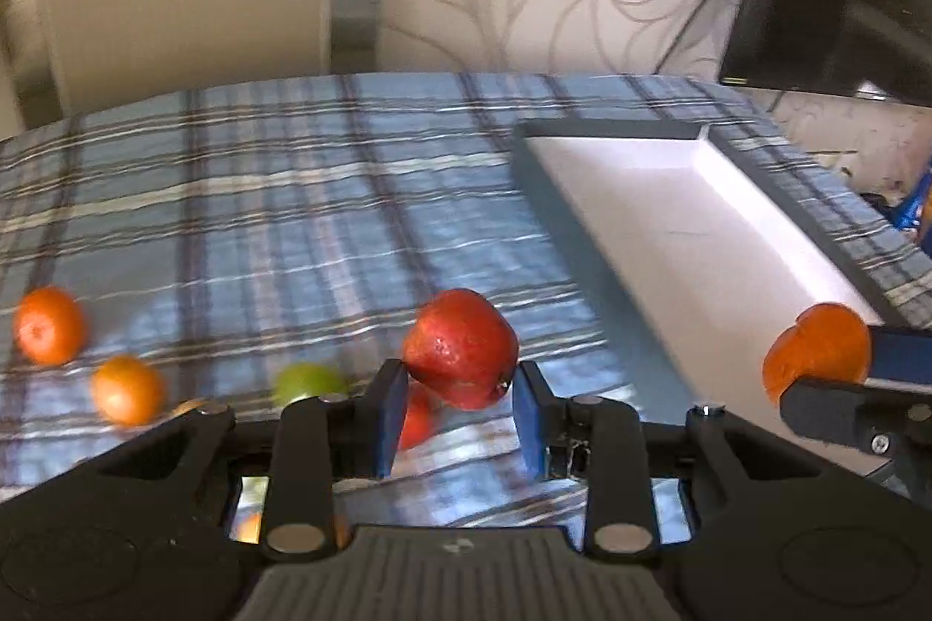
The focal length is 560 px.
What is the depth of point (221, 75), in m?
0.491
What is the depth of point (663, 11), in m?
0.656
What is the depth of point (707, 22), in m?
0.685
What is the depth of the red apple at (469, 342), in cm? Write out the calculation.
True size: about 2.8 cm
Edge pixels: (432, 391), (495, 309)
Size in pixels = sqrt((495 - 432)^2 + (391 - 309)^2) = 103 px
Depth = focal length * true size / size in pixels = 560 * 2.8 / 103 = 15.2 cm
